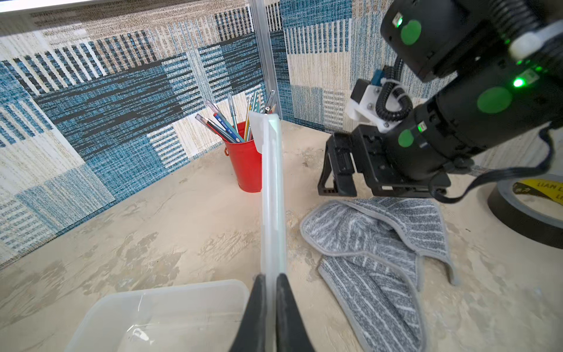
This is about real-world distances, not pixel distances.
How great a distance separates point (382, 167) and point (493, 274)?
19.3 cm

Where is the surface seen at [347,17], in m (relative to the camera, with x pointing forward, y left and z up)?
(0.415, -0.159, 0.304)

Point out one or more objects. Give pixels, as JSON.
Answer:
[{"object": "pale green seal", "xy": [273, 198]}]

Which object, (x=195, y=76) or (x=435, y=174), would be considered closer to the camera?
(x=435, y=174)

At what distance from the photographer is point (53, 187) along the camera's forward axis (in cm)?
43.4

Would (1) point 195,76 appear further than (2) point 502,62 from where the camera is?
Yes

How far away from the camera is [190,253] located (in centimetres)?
33.3

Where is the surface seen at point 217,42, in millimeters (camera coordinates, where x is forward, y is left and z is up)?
(550, 153, 336)

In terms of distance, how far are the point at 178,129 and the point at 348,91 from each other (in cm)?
47.2

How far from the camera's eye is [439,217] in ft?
0.89

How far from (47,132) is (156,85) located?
0.23m

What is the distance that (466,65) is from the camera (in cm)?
14.9

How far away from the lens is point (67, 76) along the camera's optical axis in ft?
1.30

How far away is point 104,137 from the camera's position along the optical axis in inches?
18.33

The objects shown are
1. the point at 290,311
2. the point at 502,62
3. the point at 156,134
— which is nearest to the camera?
the point at 290,311

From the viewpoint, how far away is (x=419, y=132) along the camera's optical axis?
17.4cm

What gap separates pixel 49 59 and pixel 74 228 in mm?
328

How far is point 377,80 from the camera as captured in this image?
244 millimetres
